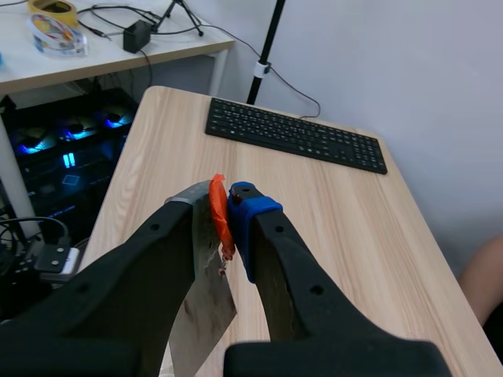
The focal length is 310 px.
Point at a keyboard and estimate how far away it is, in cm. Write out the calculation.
Position in the image: (299, 136)
Edges: (207, 115), (382, 155)
Size in pixels = √((382 - 207)² + (155 - 115)²) = 180 px
Real size ≈ 40.7 cm
Depth = focal length · real size / size in pixels = 310 · 40.7 / 180 = 70.1 cm
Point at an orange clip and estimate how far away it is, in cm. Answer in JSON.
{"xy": [222, 213], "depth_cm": 11.3}
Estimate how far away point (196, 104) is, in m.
0.68
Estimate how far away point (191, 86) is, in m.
1.10
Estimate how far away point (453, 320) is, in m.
0.47
